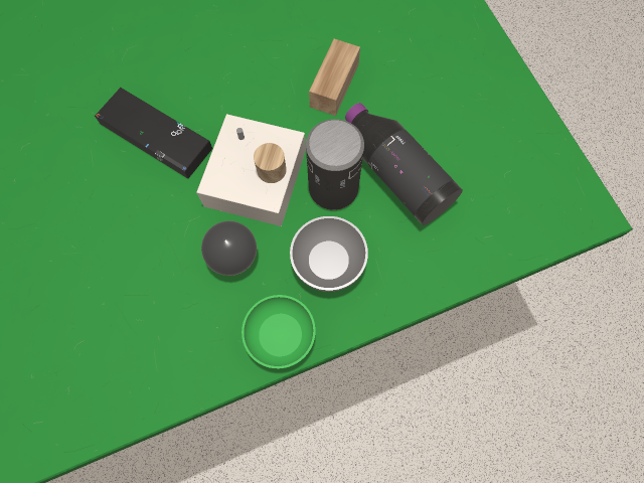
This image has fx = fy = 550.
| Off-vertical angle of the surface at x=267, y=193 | 90 degrees |
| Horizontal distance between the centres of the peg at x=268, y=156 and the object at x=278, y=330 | 20.1 centimeters |
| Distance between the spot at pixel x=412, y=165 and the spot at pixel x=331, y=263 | 15.6 centimeters |
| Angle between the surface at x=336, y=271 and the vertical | 89 degrees |
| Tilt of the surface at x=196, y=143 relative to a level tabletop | 0 degrees |
